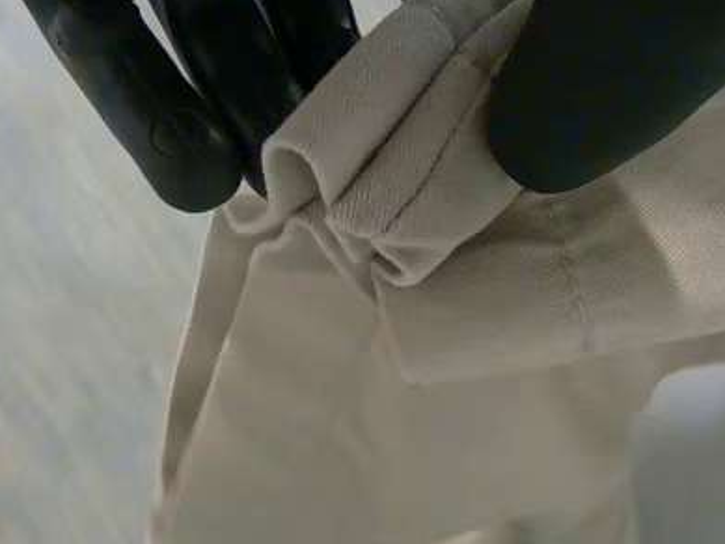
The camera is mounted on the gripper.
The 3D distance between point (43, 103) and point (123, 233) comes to 11.1 cm.
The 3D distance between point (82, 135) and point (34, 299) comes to 12.4 cm.
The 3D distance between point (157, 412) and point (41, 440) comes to 8.1 cm.
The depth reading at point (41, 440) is 53.1 cm.
